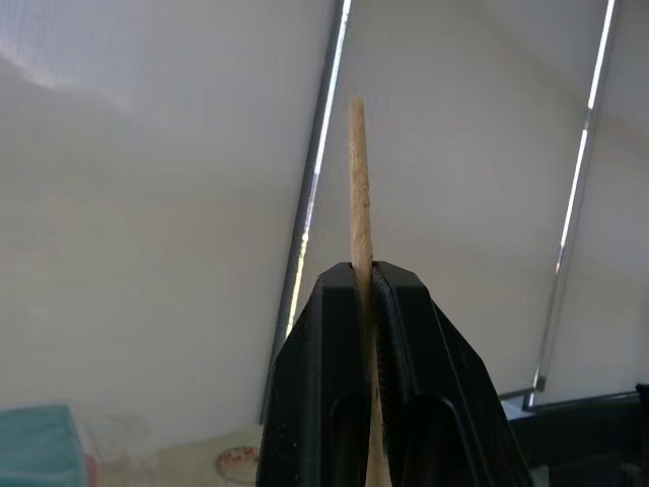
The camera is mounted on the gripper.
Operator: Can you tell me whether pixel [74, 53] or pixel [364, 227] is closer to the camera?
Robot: pixel [364, 227]
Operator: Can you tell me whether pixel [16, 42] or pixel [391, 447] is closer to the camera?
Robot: pixel [391, 447]
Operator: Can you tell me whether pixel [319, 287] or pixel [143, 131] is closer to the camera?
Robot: pixel [319, 287]
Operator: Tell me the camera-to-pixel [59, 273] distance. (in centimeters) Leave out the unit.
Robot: 47.5
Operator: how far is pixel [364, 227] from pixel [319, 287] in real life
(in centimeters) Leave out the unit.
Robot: 2.6
